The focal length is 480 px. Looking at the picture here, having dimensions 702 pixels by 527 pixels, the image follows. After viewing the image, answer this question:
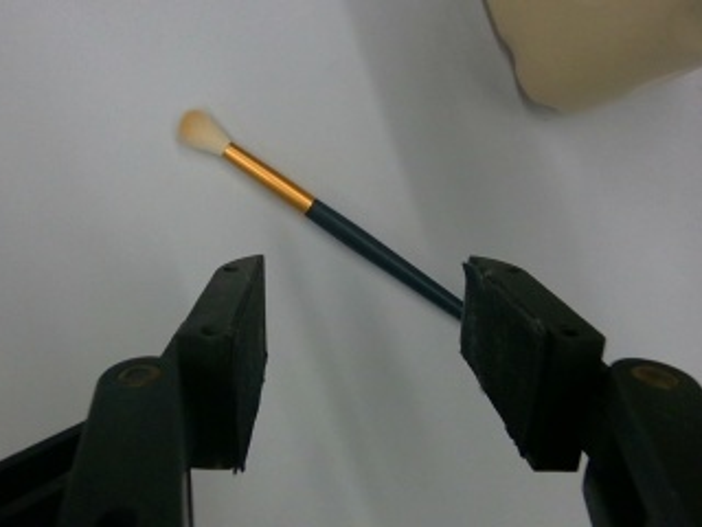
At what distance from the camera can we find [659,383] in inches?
2.68

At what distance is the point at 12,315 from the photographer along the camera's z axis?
16.0 centimetres

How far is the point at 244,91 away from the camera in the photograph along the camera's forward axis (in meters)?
0.168

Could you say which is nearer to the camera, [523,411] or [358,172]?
[523,411]

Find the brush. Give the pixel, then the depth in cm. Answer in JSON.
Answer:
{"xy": [321, 211], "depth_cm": 16.9}

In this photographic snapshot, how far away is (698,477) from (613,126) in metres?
0.168

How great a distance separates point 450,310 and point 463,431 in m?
0.048

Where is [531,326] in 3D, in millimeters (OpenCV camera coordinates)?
(28, 10, 77)

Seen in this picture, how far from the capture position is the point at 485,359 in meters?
0.092

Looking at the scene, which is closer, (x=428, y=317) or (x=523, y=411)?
(x=523, y=411)

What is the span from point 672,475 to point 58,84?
0.630 feet

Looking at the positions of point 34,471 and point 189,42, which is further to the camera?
point 189,42

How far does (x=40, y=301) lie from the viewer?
161 mm

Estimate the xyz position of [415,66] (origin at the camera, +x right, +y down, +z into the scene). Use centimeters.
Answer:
(2.4, -7.2, 17.6)

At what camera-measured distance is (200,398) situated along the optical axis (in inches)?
2.78

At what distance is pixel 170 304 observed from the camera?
0.167 meters

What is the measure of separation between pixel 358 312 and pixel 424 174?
0.057 meters

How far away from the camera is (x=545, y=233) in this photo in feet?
0.610
